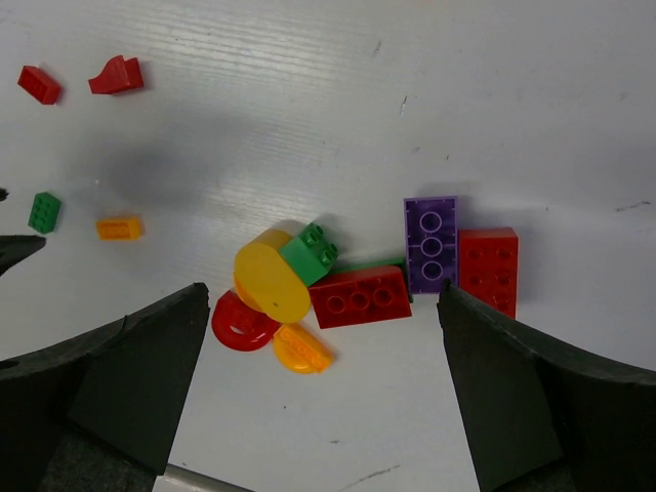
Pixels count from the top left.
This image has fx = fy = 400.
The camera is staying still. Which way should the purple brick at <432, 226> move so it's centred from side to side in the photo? left
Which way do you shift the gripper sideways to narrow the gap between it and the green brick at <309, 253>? left
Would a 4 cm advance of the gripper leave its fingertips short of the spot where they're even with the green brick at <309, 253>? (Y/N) Y.
